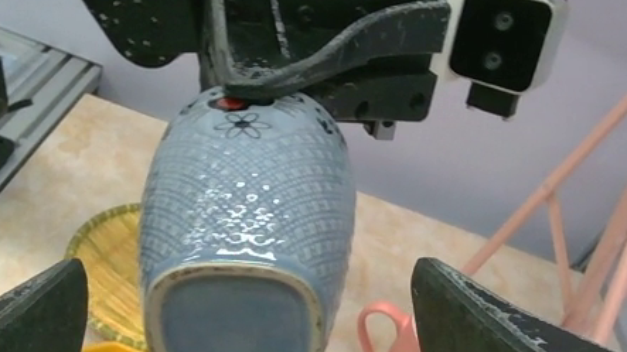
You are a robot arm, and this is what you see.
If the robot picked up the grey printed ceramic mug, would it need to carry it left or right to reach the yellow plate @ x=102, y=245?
left
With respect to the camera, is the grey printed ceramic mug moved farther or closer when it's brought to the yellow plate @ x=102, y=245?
farther
